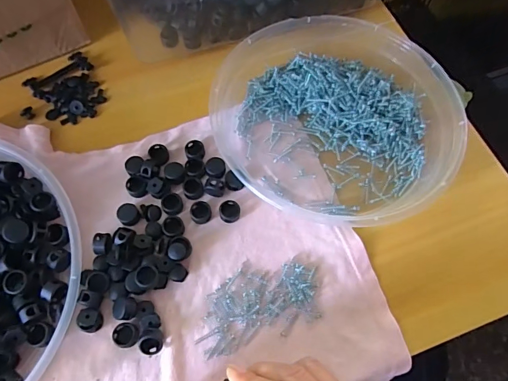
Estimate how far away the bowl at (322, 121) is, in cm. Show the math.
Edge pixels: (210, 121), (466, 121)
Actual size ≈ 22.3 cm
Size in the image = 466 − 210 = 256 px
Focal length ≈ 390 px
Distance from the camera = focal length × actual size / size in the image = 390 × 22.3 / 256 = 34.0 cm
